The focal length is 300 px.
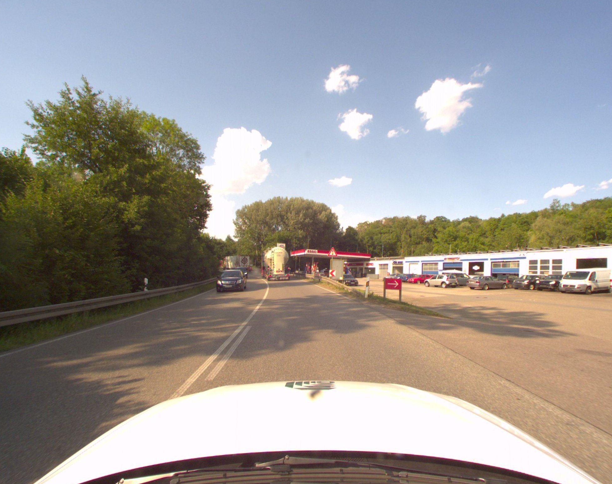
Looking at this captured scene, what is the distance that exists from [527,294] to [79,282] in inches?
1204

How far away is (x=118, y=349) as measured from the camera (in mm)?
5886

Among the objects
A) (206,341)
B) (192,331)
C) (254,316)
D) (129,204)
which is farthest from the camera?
(129,204)

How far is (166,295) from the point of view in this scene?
1622 cm

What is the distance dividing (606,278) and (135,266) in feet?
125

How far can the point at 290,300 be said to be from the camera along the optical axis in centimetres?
1405

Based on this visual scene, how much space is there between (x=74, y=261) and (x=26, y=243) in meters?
2.23

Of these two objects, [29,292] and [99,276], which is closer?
[29,292]

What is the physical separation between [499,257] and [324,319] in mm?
38610

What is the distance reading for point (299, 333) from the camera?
7001mm

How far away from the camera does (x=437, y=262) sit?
160ft

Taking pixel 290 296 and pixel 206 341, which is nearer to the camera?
pixel 206 341

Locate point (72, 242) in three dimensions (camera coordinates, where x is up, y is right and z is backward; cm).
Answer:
(-2, -838, -1086)

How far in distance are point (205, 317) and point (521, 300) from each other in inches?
804

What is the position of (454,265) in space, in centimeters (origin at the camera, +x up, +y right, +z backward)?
(-365, 2244, -4575)

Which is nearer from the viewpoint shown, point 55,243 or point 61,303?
point 61,303

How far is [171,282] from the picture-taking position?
70.4 ft

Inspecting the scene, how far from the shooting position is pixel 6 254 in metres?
8.26

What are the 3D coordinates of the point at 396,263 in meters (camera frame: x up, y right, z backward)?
(-4.15, 17.44, -58.18)

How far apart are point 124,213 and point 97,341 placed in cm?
1659

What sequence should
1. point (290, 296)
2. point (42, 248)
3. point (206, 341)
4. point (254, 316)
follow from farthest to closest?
point (290, 296)
point (42, 248)
point (254, 316)
point (206, 341)

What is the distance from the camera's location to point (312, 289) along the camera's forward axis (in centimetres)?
2090

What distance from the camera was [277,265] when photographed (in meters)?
33.3
